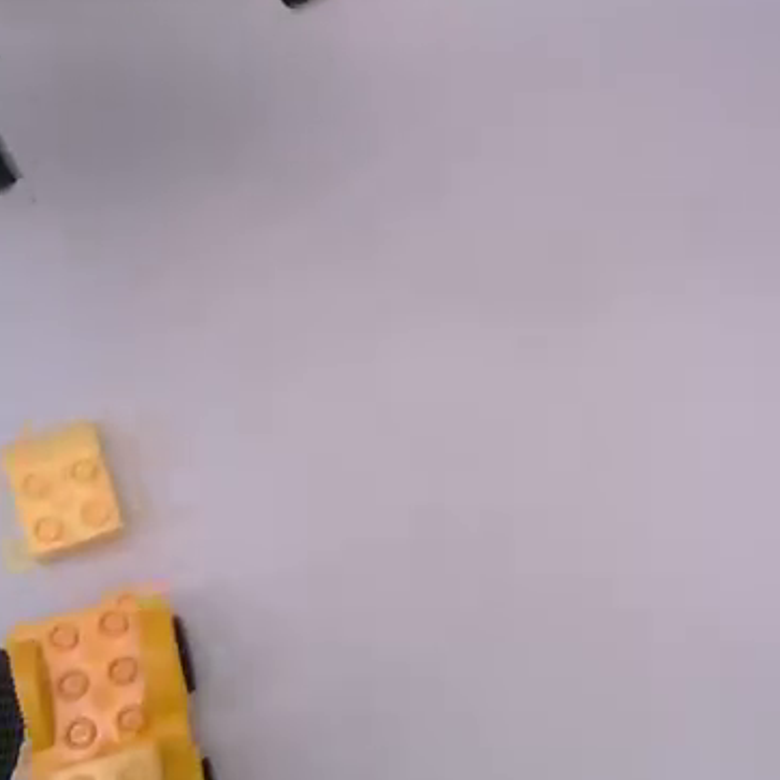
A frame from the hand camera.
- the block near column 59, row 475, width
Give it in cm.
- Roughly 3.3cm.
